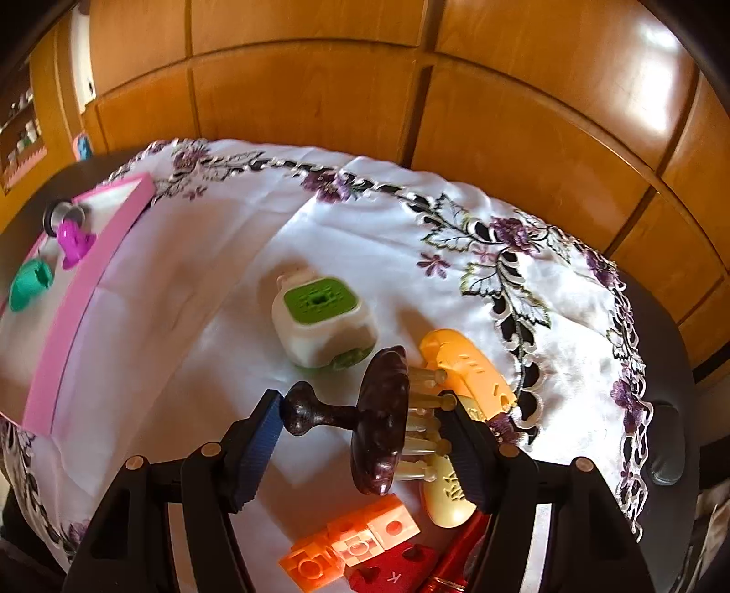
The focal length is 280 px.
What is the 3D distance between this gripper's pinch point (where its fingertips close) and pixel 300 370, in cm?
5.3

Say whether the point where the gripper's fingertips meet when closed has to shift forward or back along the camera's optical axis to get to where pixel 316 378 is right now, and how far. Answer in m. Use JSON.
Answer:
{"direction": "forward", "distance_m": 0.037}

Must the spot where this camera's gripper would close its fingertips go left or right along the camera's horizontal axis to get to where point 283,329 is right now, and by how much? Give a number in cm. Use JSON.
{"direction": "left", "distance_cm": 4.0}

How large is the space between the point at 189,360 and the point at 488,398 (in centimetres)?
18.7

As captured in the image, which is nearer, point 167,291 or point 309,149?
point 167,291

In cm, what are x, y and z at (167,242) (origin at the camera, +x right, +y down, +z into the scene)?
(-17.7, -7.0, 20.8)

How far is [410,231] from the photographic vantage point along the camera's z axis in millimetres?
247

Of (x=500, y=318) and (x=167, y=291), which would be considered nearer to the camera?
(x=167, y=291)

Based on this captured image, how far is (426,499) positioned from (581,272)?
1.028ft

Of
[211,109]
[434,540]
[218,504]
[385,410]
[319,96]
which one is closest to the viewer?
[218,504]

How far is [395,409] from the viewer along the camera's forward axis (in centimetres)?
9.3

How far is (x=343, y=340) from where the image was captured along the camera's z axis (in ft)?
0.451

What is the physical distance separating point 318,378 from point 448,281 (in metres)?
0.131

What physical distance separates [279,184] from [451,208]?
18.6 cm

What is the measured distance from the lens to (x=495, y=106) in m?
0.249

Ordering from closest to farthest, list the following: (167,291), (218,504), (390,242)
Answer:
(218,504) → (167,291) → (390,242)

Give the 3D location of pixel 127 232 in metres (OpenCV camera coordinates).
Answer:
(-0.243, -0.090, 0.209)

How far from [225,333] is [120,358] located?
0.291ft

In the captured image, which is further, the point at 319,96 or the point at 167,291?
the point at 319,96

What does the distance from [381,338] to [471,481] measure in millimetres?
122

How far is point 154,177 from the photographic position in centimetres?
27.6

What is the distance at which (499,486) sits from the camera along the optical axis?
0.063 metres

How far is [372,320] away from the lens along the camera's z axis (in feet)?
0.471

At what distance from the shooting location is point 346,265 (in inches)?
8.54

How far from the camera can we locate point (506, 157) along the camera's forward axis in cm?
30.1

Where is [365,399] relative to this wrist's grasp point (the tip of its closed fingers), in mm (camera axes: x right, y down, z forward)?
(1, -6, -28)

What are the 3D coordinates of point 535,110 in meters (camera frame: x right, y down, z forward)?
(0.226, -0.267, 0.230)
